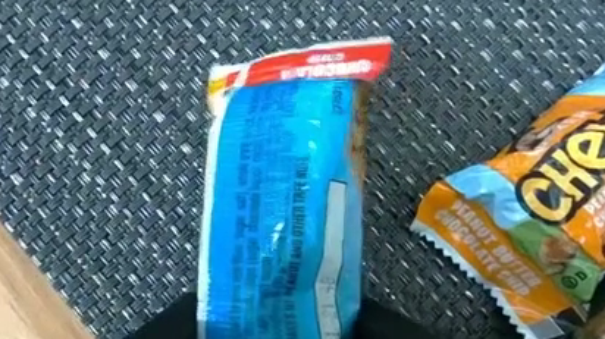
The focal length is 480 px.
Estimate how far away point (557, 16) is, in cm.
12.3
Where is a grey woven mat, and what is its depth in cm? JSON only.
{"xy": [62, 131], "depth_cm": 12.1}
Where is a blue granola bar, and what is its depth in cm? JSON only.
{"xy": [279, 220], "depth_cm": 8.7}
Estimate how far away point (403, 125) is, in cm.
12.0
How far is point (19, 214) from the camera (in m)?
0.119
